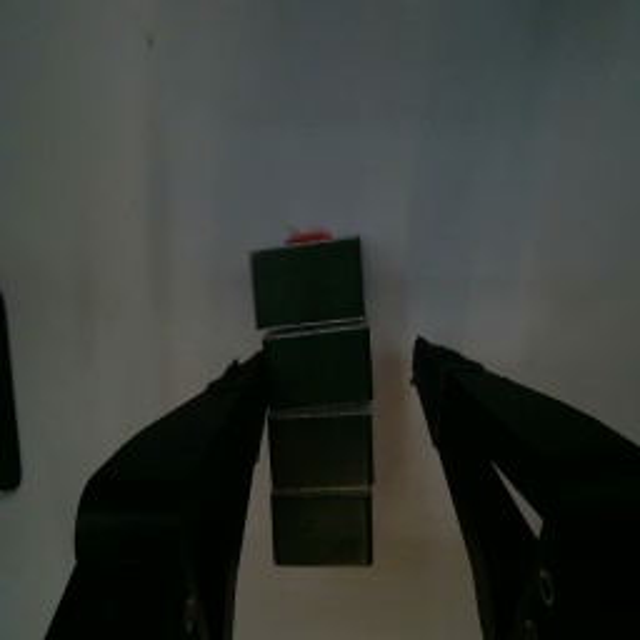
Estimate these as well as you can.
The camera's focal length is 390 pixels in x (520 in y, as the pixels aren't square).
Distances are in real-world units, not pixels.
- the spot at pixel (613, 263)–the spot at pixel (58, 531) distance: 0.283 m
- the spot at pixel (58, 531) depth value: 0.206 m
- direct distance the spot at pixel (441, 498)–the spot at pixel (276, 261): 0.113 m
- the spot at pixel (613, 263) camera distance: 0.159 m
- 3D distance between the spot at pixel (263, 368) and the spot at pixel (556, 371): 0.125 m
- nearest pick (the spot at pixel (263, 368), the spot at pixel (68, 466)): the spot at pixel (263, 368)
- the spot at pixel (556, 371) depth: 0.167 m
